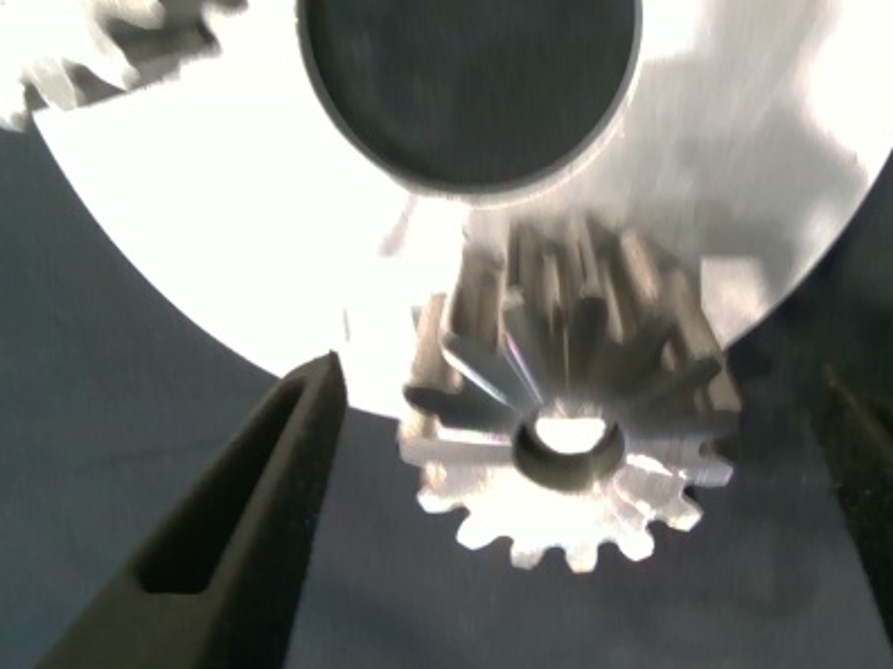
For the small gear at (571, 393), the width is 4.7 cm.
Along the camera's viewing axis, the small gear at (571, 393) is 10.4 cm out.
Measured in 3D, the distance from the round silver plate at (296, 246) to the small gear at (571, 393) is 5.7 cm.
